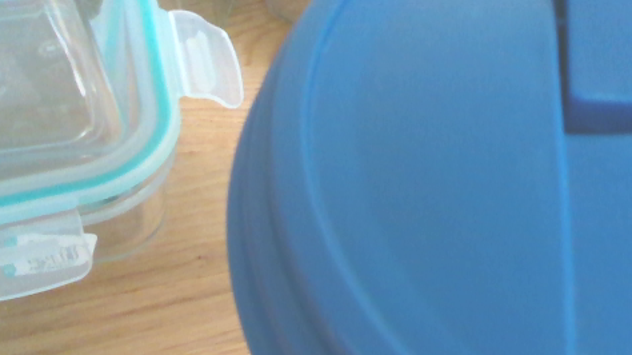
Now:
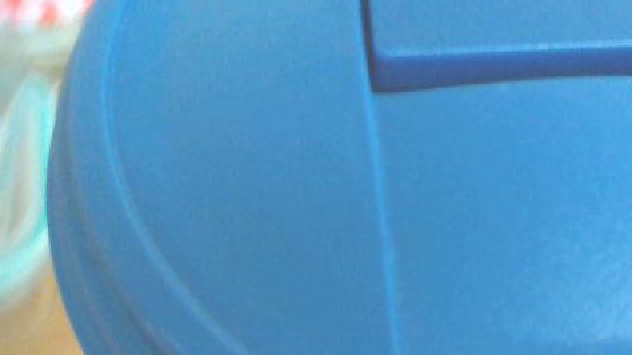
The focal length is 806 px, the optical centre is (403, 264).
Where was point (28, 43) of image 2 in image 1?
out of view
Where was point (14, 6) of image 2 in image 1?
out of view
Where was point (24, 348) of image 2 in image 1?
[131, 276]
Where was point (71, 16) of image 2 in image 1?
out of view
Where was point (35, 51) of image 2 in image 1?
out of view
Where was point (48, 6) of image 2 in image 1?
out of view
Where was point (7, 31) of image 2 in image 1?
out of view
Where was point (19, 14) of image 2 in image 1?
out of view
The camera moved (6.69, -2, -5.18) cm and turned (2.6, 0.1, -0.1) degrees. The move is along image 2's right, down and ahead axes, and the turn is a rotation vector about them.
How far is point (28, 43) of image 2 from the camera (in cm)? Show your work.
Same point in image 1: out of view, so can't triangulate
Estimated depth ≈ 39.8 cm
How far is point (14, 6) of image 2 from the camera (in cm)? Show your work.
Same point in image 1: out of view, so can't triangulate
Estimated depth ≈ 38.6 cm
